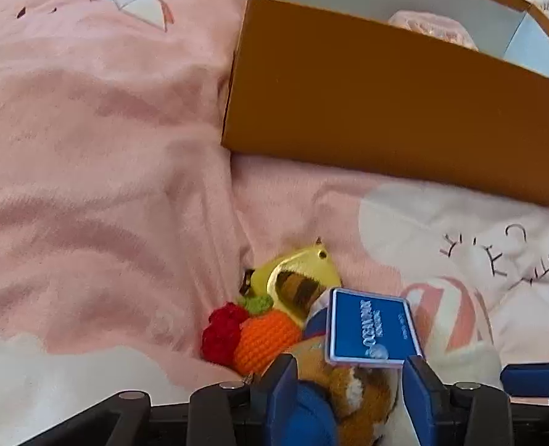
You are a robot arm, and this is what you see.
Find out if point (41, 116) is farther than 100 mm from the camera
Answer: Yes
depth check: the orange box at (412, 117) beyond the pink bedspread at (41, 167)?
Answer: Yes
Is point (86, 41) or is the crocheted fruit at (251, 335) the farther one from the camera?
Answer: Point (86, 41)
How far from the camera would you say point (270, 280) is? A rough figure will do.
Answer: 273 mm
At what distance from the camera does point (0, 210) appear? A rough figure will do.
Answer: 182 mm
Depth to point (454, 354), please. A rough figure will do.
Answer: 200 mm
